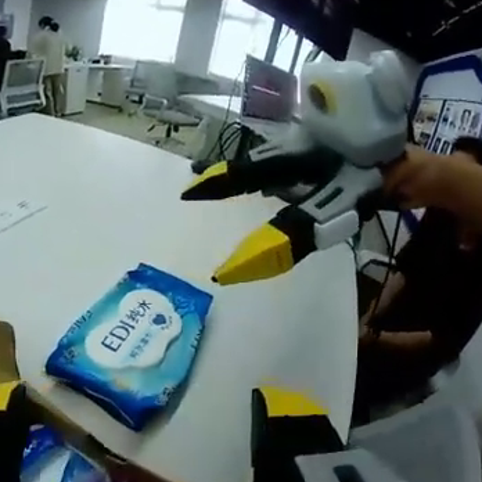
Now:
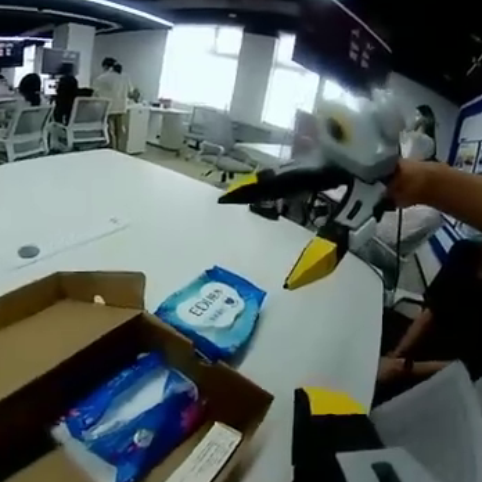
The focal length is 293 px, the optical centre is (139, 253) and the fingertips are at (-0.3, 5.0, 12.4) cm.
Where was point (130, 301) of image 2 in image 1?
[3, 359]
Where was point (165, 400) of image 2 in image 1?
out of view
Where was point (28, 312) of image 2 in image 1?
out of view
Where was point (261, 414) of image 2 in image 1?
out of view
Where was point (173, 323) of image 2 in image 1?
[77, 373]
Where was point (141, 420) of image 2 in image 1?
out of view
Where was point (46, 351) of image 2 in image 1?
out of view
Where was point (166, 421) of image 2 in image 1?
out of view
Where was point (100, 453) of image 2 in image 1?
out of view
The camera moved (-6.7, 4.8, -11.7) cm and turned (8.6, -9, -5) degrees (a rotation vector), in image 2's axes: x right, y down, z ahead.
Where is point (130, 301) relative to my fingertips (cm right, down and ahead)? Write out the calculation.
In image 1: (3, 359)
Lens distortion: too large to triangulate
Depth by eye ≈ 30.1 cm
Right of the camera = (x - centre x) * depth / focal length = (130 - 139) * 30.1 / 293 = -0.9 cm
Down from the camera = (y - centre y) * depth / focal length = (301 - 253) * 30.1 / 293 = 4.9 cm
Offset = (right, down, depth) - fingertips = (-0.9, 4.9, 30.1) - (-0.3, 5.0, 12.4) = (-0.6, -0.1, 17.7) cm
Between the fingers? no
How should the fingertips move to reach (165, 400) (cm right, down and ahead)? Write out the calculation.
In image 1: out of view, so can't triangulate
Depth by eye ≈ 22.7 cm
Right of the camera ≈ 2.2 cm
Down from the camera ≈ 12.5 cm
Offset = (right, down, depth) - fingertips = (2.2, 12.5, 22.7) - (-0.3, 5.0, 12.4) = (2.5, 7.5, 10.3) cm
Between the fingers? no
